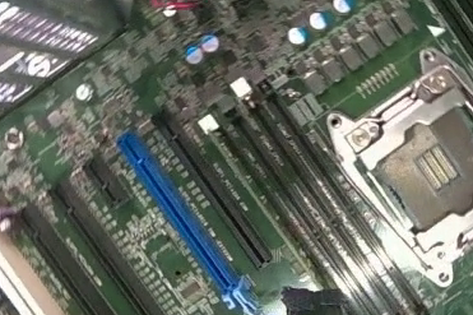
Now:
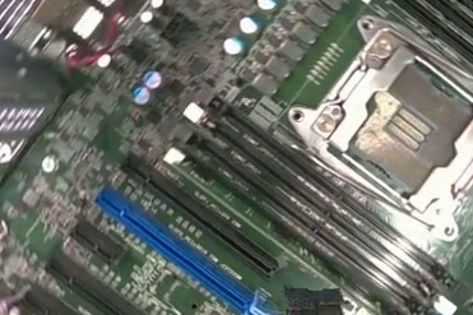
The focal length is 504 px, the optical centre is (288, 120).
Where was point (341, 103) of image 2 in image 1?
[381, 123]
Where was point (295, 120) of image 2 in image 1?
[331, 125]
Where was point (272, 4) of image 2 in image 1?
[346, 8]
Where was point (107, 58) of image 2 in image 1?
[173, 9]
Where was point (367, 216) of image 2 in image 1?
[371, 238]
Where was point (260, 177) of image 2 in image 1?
[281, 169]
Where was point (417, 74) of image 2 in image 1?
[461, 119]
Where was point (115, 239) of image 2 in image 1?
[123, 184]
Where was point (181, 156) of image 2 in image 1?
[215, 125]
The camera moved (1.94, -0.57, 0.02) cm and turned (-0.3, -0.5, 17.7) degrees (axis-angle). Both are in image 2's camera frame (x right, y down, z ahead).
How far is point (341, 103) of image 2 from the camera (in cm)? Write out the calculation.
In image 1: (381, 123)
Lens distortion: small
Corrected for the turn = (381, 123) rotated by (0.3, 0.5, -17.7) degrees = (382, 91)
Shift in x = 382 - 341 = 41 px
Pixels from centre = 382 - 288 = 94 px
Depth = (focal length * move right - pixels from centre * move ahead) / shift = (504 * 1.94 - 94 * 0.02) / 41 = (977.76 - 1.88) / 41 = 975.88 / 41 = 23.8 cm
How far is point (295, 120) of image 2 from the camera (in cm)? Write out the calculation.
In image 1: (331, 125)
Lens distortion: small
Corrected for the turn = (331, 125) rotated by (0.3, 0.5, -17.7) degrees = (334, 108)
Shift in x = 334 - 295 = 39 px
Pixels from centre = 334 - 288 = 46 px
Depth = (focal length * move right - pixels from centre * move ahead) / shift = (504 * 1.94 - 46 * 0.02) / 39 = (977.76 - 0.92) / 39 = 976.84 / 39 = 25.0 cm
